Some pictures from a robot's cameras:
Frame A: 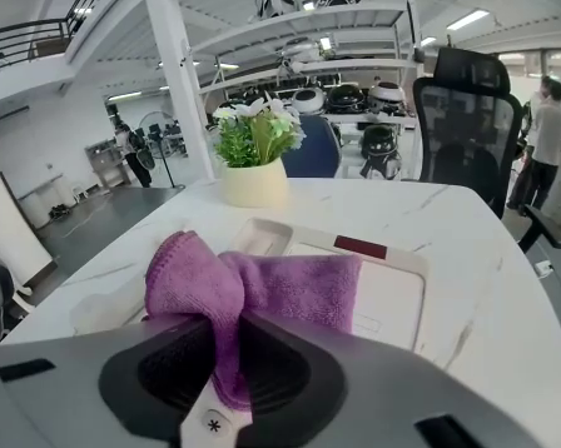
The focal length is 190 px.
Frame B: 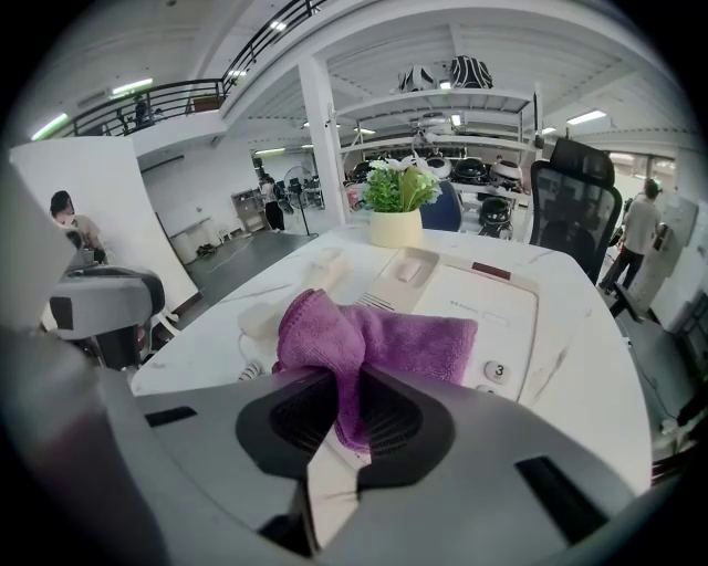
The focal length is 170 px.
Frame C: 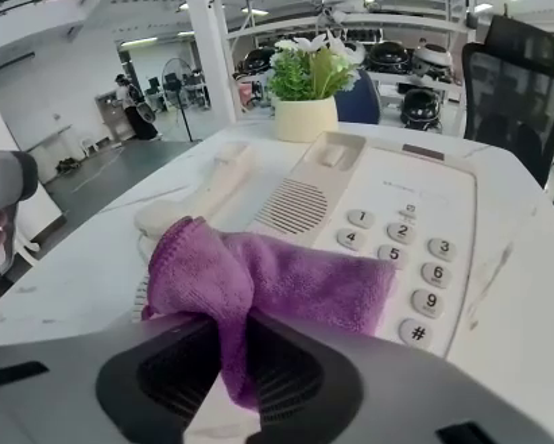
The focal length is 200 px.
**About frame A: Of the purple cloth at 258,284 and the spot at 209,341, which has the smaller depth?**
The spot at 209,341

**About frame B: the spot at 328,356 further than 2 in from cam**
Yes

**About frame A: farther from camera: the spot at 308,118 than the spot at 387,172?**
No

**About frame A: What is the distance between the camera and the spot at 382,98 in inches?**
51.2 in

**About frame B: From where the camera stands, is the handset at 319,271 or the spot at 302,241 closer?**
The handset at 319,271

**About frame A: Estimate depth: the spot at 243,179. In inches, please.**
12.8 in

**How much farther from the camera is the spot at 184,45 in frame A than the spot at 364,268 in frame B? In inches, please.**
37.2 in

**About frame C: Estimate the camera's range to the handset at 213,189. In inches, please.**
9.8 in

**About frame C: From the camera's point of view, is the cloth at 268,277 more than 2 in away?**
Yes

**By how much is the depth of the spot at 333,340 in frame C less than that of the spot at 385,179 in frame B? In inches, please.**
9.1 in

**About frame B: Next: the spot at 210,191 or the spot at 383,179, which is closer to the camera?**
The spot at 383,179

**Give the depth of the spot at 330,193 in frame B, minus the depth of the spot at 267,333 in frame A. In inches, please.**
71.4 in

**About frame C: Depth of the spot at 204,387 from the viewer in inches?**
3.1 in

